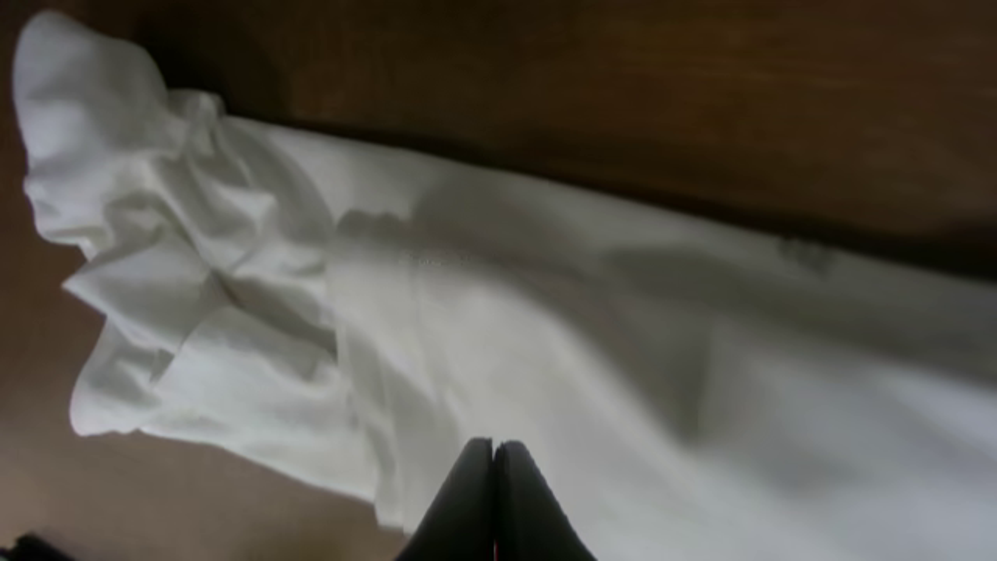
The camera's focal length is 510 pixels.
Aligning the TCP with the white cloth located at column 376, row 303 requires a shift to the left.
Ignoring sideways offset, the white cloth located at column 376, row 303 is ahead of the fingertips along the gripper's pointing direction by 0.08 m.
